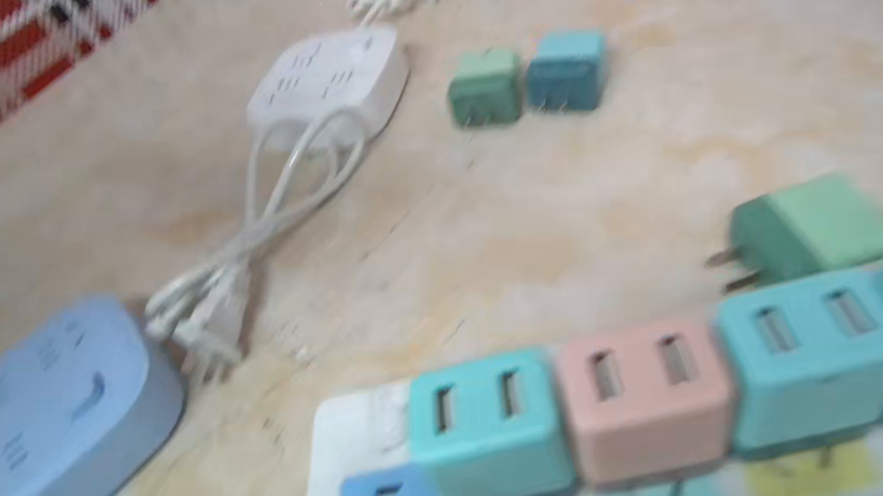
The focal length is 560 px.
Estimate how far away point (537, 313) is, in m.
0.252
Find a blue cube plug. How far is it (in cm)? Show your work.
Location: (565, 78)
Opposite edges: (527, 70), (606, 70)
Size in the image = 606 - 527 = 79 px
Real size ~ 4.5 cm
Distance from the camera = focal length * real size / size in the image = 560 * 4.5 / 79 = 31.9 cm
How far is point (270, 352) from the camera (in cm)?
27.9
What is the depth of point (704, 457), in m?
0.150
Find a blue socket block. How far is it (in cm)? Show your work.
Location: (488, 443)
Opposite edges: (411, 455), (560, 419)
Size in the image = sqrt((560 - 411)**2 + (455 - 419)**2) = 153 px
Real size ~ 3.9 cm
Distance from the camera = focal length * real size / size in the image = 560 * 3.9 / 153 = 14.3 cm
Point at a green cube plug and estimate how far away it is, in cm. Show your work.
Location: (482, 96)
Opposite edges: (481, 52), (486, 124)
Size in the image = sqrt((486 - 481)**2 + (124 - 52)**2) = 72 px
Real size ~ 4.4 cm
Distance from the camera = focal length * real size / size in the image = 560 * 4.4 / 72 = 34.2 cm
